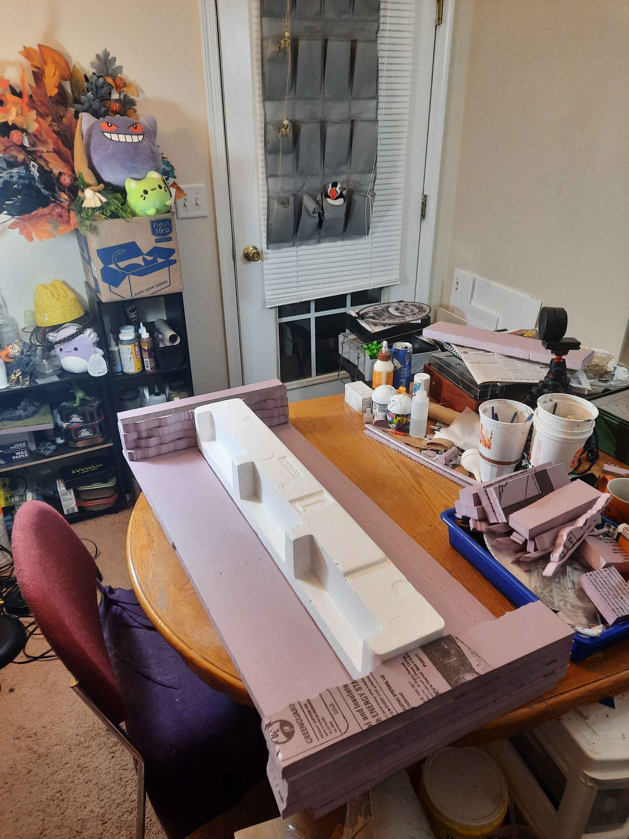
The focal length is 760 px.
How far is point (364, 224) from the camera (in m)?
3.17
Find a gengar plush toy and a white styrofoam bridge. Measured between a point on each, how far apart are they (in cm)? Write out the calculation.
Gengar plush toy: pixel (120, 147), depth ≈ 243.7 cm
White styrofoam bridge: pixel (315, 542), depth ≈ 146.7 cm
Gap across the image ≈ 127.0 cm
Depth gap = 243.7 - 146.7 = 97.0 cm
Total distance = sqrt(gap across the image^2 + depth gap^2) = sqrt(127.0^2 + 97.0^2) = 159.8 cm
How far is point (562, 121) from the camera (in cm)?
266.7
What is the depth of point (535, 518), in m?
1.54
